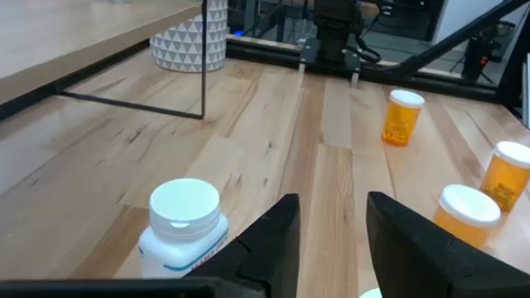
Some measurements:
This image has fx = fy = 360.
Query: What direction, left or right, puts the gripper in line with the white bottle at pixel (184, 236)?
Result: left
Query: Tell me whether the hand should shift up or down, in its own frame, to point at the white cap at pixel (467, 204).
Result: down
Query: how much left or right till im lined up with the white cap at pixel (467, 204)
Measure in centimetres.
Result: 11.7 cm to the right
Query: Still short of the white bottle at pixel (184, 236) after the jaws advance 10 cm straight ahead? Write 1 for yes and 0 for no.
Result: 0
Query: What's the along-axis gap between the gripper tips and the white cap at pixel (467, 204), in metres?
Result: 0.145 m
